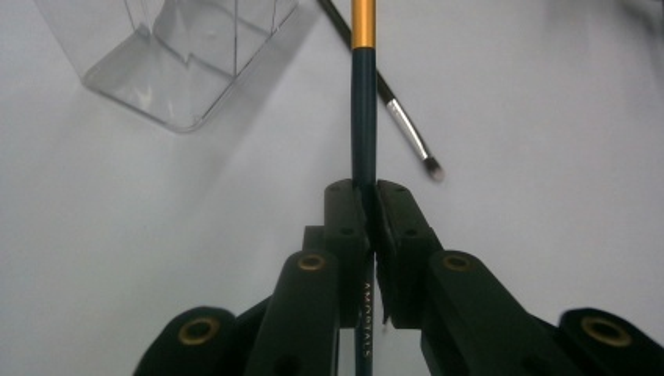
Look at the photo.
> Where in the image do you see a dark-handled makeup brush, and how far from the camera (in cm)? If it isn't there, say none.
x=362, y=118, 9.4cm
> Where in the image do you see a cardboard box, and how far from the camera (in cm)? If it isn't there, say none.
none
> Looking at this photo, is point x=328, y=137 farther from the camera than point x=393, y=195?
yes
